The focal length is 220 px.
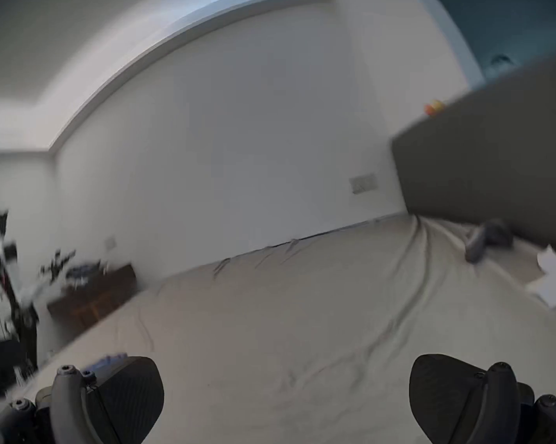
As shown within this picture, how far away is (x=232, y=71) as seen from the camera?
1396 millimetres

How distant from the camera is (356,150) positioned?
4.456ft

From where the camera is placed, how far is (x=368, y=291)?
0.524 m

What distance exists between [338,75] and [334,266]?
1.316 metres

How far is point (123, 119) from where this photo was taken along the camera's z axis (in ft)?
5.072

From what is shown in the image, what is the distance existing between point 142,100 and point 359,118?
1.724 meters

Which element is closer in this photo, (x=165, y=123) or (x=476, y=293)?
(x=476, y=293)

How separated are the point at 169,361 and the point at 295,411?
39.4cm

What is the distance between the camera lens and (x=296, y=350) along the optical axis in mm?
386

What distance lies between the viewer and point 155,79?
4.831 ft

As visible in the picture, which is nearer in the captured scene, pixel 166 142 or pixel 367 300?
pixel 367 300

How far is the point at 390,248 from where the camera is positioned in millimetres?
768

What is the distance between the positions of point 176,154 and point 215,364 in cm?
151.9

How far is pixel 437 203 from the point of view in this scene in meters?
0.868

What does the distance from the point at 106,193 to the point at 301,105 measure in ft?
5.915

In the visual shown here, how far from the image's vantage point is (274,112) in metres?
1.401

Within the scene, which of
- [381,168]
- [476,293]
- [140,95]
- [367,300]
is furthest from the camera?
[140,95]

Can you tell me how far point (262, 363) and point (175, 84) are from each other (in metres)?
1.930

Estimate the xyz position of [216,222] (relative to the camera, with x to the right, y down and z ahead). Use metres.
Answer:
(-0.436, -0.002, 1.548)

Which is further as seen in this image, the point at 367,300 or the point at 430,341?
the point at 367,300

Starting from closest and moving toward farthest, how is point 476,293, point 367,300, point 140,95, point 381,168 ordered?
point 476,293 → point 367,300 → point 381,168 → point 140,95

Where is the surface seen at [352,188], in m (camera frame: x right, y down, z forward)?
(0.480, -0.226, 1.393)

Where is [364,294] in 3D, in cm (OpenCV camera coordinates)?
(22.1, 18.1, 51.3)
